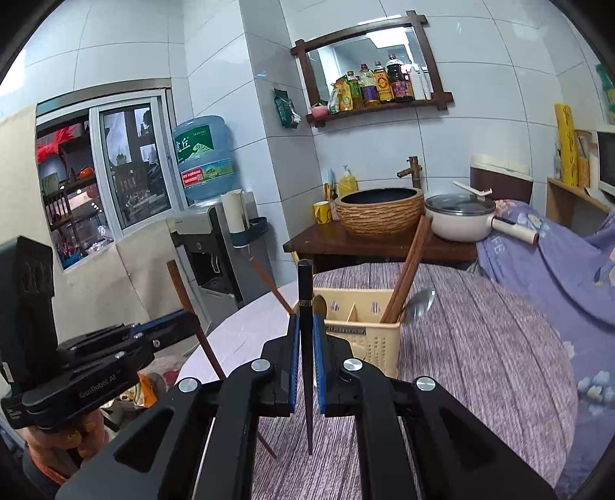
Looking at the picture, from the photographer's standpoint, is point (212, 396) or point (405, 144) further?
point (405, 144)

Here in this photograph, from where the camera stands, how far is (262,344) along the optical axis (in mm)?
471

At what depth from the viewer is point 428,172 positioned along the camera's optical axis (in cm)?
100.0

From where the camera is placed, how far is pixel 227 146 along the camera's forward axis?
98.1cm

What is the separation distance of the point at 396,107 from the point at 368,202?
0.50 m

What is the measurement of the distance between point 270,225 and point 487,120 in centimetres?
120.2

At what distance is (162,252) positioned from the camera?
1.02 meters

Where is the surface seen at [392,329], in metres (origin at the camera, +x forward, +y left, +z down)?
(0.237, -0.093, 0.076)

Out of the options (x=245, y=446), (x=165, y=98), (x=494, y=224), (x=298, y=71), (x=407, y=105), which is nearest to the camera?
(x=245, y=446)

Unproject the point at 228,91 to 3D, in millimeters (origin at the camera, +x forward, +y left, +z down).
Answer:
(891, 385, -816)

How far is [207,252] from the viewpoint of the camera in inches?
40.07

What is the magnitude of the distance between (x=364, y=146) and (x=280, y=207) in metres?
0.56

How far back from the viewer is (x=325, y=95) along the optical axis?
1086 mm

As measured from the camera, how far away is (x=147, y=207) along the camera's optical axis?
99.9cm

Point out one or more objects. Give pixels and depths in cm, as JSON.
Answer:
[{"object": "black chopstick", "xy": [305, 307], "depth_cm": 11.8}, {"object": "metal spoon", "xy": [419, 304], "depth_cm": 21.7}]

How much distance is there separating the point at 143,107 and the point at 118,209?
58.0cm

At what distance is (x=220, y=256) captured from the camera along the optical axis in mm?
981

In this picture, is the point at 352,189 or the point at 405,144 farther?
the point at 352,189
